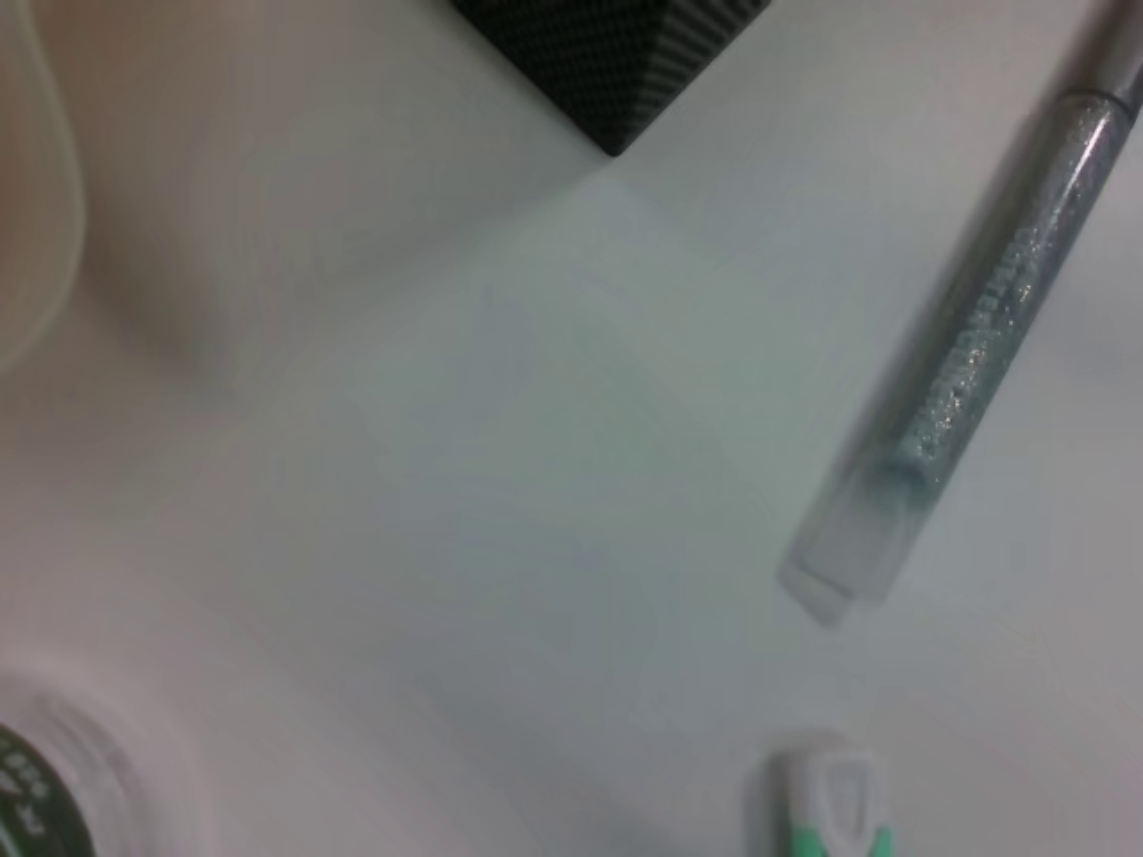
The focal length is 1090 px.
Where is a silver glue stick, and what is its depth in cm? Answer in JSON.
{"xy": [974, 357], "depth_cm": 19.6}
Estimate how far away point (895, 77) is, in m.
0.205
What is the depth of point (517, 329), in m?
0.190
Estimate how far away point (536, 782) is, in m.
0.185
